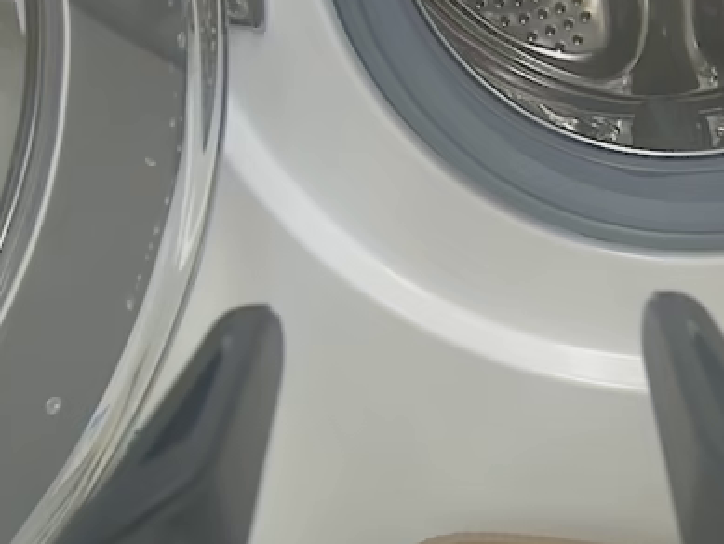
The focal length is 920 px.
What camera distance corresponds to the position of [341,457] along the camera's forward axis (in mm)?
536

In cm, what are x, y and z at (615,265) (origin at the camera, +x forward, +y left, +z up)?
(44.5, -12.4, 0.3)

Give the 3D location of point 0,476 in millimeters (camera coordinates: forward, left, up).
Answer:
(267, 96, -54)

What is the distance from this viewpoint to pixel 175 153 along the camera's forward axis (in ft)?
0.855

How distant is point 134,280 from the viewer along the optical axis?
271 mm

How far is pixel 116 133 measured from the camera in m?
0.276

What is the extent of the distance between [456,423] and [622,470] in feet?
0.311

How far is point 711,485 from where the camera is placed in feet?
0.274

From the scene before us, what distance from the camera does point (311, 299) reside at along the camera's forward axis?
46.6 centimetres

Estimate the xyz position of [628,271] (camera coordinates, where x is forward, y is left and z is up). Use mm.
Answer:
(446, -131, 0)

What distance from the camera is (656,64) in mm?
478

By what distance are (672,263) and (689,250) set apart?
0.011 m

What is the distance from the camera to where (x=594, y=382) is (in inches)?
18.49

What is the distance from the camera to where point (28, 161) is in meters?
0.297
